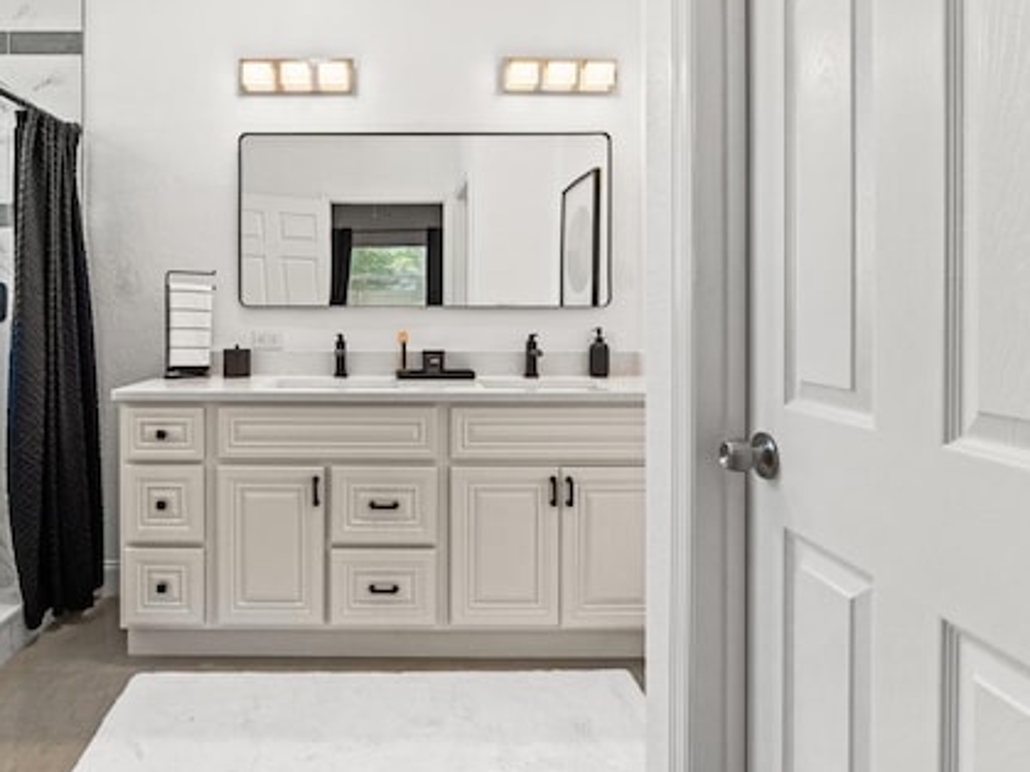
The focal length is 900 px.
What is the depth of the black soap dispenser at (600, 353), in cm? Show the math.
Edge pixels: (598, 327), (598, 378)
True span: about 19.2 cm
Span in pixels = 378 - 327 = 51 px
Depth = focal length * true span / span in pixels = 900 * 19.2 / 51 = 338.8 cm
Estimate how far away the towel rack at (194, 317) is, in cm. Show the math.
Edge pixels: (190, 270), (190, 377)
True span: about 39.0 cm
Span in pixels = 377 - 270 = 107 px
Depth = focal length * true span / span in pixels = 900 * 39.0 / 107 = 328.0 cm
